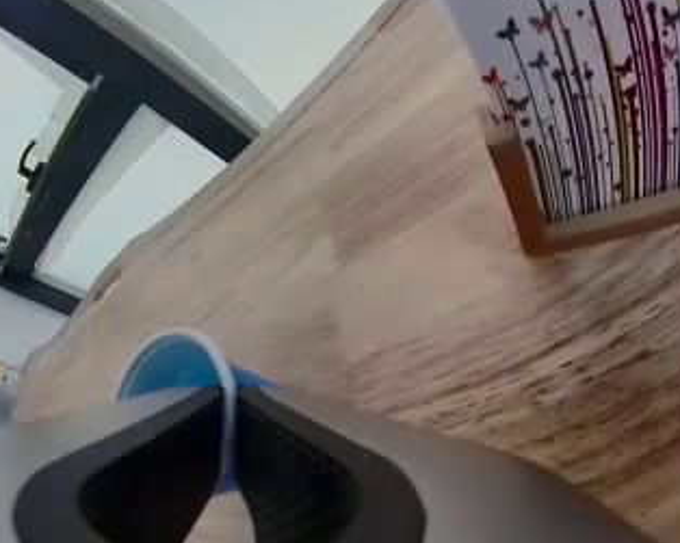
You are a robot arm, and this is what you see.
1. How far away does the spot at pixel (427,20) sit from the point where this was shot? Use a full sentence.
Measured from the camera, the spot at pixel (427,20) is 24.2 centimetres away.
2. Is the spot at pixel (479,236) nearer to the camera than the spot at pixel (224,61), or the other way round? Use a full sentence.
Comparing how far the spot at pixel (224,61) and the spot at pixel (479,236) are from the camera, the nearer is the spot at pixel (479,236).
3. What's the camera depth reading for the spot at pixel (70,284)? Use a full sentence.
From the lens, the spot at pixel (70,284) is about 90.6 centimetres away.
